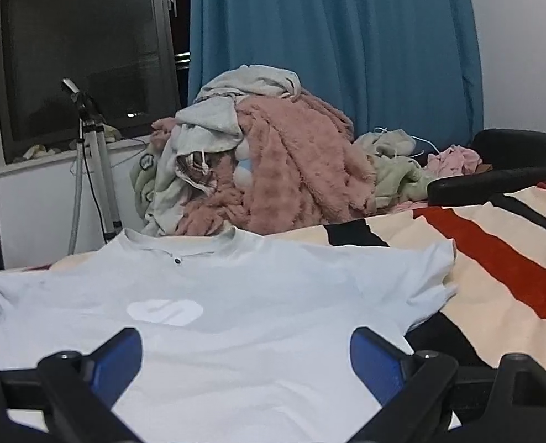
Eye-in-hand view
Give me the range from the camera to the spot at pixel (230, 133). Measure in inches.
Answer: 51 inches
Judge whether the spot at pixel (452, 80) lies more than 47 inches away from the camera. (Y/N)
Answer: Y
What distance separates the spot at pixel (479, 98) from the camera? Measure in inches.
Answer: 74 inches
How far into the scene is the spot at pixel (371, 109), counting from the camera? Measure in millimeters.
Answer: 1813 millimeters
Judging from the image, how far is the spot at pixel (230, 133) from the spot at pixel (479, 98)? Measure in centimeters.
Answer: 140 centimeters
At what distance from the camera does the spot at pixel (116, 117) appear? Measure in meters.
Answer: 1.80 meters
